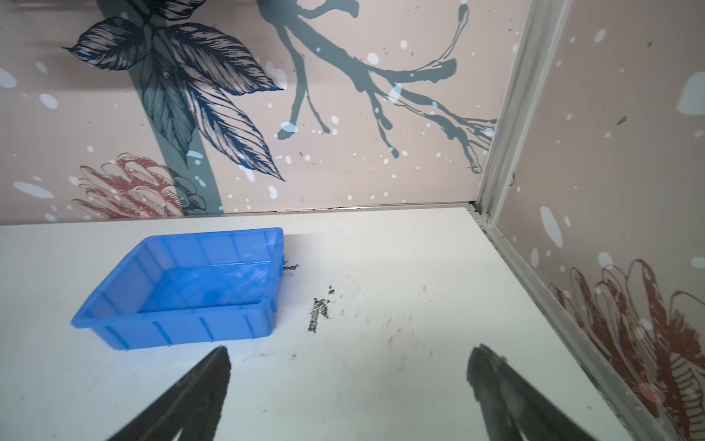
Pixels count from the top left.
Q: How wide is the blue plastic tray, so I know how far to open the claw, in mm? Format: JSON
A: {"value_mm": 145}
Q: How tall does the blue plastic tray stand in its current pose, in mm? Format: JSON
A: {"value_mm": 60}
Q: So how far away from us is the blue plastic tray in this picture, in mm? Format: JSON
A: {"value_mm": 348}
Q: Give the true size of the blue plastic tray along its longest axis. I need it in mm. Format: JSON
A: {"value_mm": 209}
